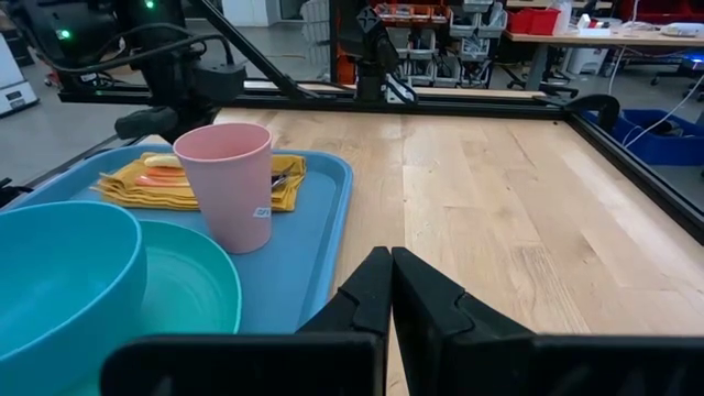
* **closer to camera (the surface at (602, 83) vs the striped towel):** not found
